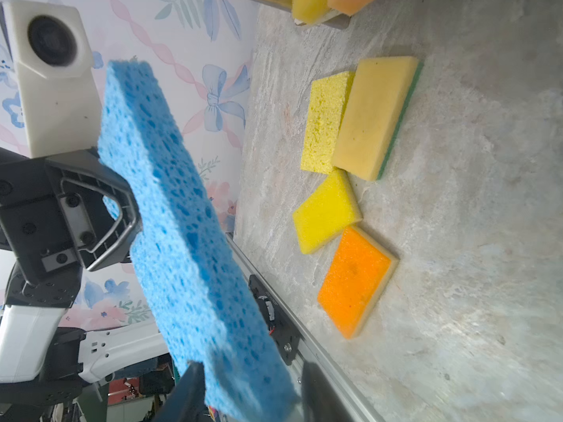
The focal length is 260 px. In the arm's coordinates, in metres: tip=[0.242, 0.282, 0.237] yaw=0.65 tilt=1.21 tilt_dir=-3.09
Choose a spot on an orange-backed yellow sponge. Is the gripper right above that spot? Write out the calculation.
Orange-backed yellow sponge: pixel (357, 277)
Spot straight below the gripper: (535, 313)
Error right in the image ≈ -0.142 m
Error up in the image ≈ 0.013 m
Image right, in the arm's axes = (cos(yaw), sin(yaw)) = (cos(0.65), sin(0.65)) = (0.796, 0.605)
Image up, in the arm's axes = (-sin(yaw), cos(yaw)) = (-0.605, 0.796)
Move = error right × image right + error up × image up = -0.142 × (0.796, 0.605) + 0.013 × (-0.605, 0.796) = (-0.121, -0.076) m
Goal = tip + move = (0.242, 0.282) + (-0.121, -0.076) = (0.121, 0.206) m
Length of the move = √((-0.121)² + (-0.076)²) = 0.143 m
Lined up (within 0.02 m)? 0.143 ≥ 0.02, so no
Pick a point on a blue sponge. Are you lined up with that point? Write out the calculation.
Blue sponge: pixel (202, 303)
Spot straight below the gripper: (535, 313)
Error right in the image ≈ -0.012 m
Error up in the image ≈ 0.023 m
Image right, in the arm's axes = (cos(yaw), sin(yaw)) = (cos(0.65), sin(0.65)) = (0.796, 0.605)
Image up, in the arm's axes = (-sin(yaw), cos(yaw)) = (-0.605, 0.796)
Move = error right × image right + error up × image up = -0.012 × (0.796, 0.605) + 0.023 × (-0.605, 0.796) = (-0.023, 0.011) m
Goal = tip + move = (0.242, 0.282) + (-0.023, 0.011) = (0.219, 0.293) m
Length of the move = √((-0.023)² + 0.011²) = 0.025 m
Lined up (within 0.02 m)? 0.025 ≥ 0.02, so no
